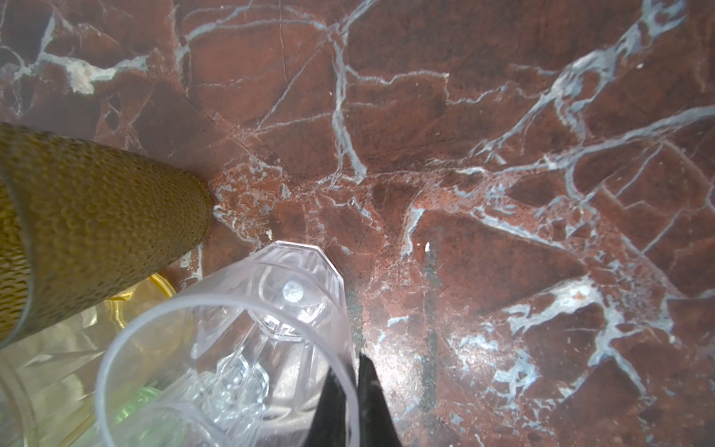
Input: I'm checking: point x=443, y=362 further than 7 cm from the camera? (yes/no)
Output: Yes
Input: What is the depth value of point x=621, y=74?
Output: Approx. 12.9 cm
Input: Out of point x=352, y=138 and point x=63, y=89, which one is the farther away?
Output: Point x=63, y=89
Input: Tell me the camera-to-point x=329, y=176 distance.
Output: Approx. 15.8 cm
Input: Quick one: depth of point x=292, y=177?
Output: Approx. 16.2 cm
